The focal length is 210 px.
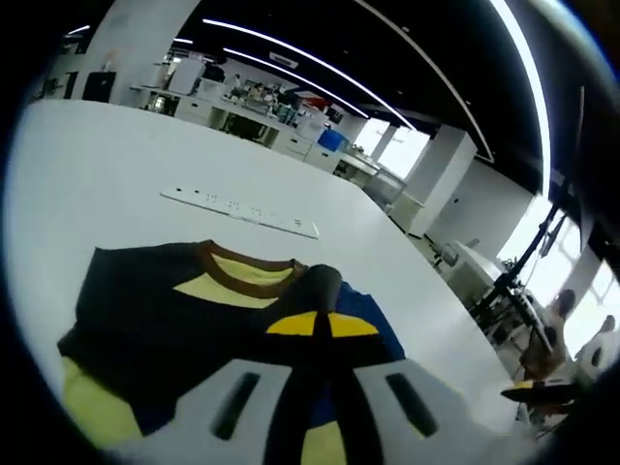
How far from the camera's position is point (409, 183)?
425.8cm

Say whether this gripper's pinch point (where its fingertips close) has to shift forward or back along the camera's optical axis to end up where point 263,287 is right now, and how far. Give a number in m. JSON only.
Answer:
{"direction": "forward", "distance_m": 0.098}

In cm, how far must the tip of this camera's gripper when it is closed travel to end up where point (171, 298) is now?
13.6

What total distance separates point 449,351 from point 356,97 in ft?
23.442

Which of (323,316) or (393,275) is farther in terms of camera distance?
(393,275)

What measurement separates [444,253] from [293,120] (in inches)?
192.02

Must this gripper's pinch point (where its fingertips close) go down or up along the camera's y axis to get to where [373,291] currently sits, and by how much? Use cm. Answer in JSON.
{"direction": "down", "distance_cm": 5.6}

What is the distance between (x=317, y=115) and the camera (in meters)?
2.127

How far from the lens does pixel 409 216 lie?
366.4 centimetres

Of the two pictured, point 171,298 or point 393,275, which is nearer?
point 171,298

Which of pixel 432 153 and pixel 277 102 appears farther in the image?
pixel 277 102

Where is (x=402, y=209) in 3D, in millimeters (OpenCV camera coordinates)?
(1590, -362, 3675)

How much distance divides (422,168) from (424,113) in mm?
1571

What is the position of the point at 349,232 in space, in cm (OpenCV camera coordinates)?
(7.3, 0.8, 49.2)

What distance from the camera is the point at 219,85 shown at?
1.540 m

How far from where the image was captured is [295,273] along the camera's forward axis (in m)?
0.265

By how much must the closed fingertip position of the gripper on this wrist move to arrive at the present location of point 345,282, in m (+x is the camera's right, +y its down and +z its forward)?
(0.042, 0.030, 0.175)

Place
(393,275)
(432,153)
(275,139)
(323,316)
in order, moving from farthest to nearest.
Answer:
1. (432,153)
2. (275,139)
3. (393,275)
4. (323,316)

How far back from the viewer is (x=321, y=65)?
13.808ft

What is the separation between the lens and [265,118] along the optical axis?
2260 millimetres

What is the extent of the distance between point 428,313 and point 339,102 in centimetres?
707.4

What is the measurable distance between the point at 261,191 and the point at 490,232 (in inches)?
191.63

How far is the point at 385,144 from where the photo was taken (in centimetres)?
586.7

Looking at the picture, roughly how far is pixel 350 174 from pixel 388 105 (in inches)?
119.97

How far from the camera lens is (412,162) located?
4.966m

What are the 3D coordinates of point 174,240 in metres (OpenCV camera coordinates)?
(-0.177, 0.015, 0.205)

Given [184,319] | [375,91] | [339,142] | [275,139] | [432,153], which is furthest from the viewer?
[375,91]
